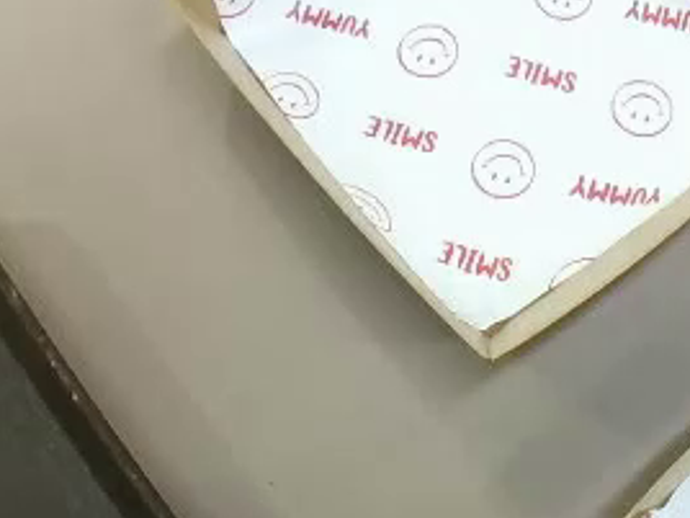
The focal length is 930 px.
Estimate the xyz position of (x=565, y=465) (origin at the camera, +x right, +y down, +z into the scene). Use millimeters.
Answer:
(58, 53, 235)

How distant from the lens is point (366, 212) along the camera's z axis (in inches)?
10.21

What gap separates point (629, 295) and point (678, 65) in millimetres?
73

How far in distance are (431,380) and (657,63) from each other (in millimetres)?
116

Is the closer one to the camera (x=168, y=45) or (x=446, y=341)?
(x=446, y=341)

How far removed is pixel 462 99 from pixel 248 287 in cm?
8.1

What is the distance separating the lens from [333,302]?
0.254 m

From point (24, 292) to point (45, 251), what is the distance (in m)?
0.014

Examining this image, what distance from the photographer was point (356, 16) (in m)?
0.278

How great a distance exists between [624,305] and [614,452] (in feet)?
0.131

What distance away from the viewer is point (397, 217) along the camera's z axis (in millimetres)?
258

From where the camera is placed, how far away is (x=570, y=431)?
0.777 ft

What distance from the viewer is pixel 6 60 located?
0.292m

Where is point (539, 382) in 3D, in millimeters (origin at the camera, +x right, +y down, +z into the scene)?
(51, 32, 241)

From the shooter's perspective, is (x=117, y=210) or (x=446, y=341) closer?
(x=446, y=341)

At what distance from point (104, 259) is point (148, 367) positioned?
36 millimetres

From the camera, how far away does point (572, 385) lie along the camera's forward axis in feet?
0.788

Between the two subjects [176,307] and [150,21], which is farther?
[150,21]

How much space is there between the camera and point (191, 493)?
245 millimetres

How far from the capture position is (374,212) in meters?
0.259

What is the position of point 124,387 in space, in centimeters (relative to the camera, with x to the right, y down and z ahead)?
(-6.2, 3.5, 25.5)
